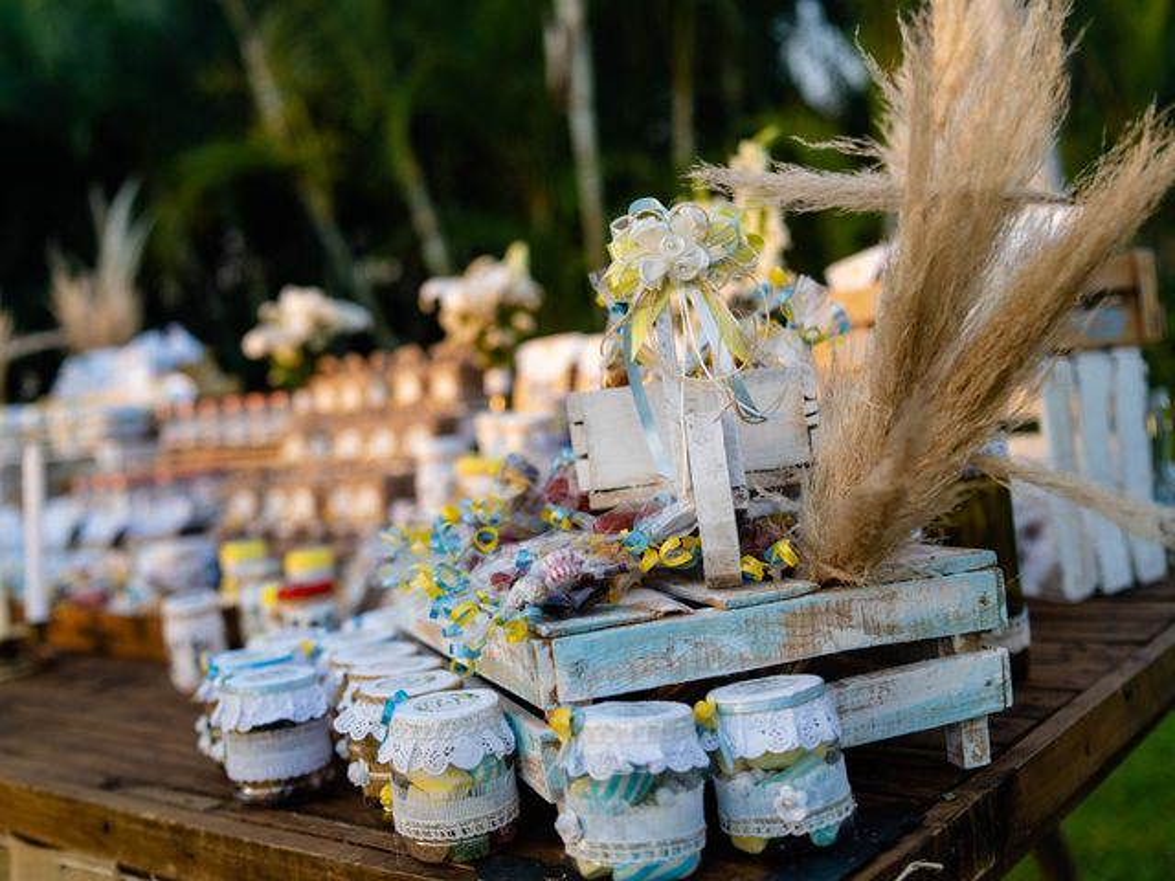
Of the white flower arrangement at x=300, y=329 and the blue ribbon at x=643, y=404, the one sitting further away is the white flower arrangement.
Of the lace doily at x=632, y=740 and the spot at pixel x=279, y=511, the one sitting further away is the spot at pixel x=279, y=511.
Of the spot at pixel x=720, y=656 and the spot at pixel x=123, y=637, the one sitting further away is the spot at pixel x=123, y=637.
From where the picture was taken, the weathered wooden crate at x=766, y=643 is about one hundred centimetres away.
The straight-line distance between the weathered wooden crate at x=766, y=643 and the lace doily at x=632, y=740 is twelve centimetres.
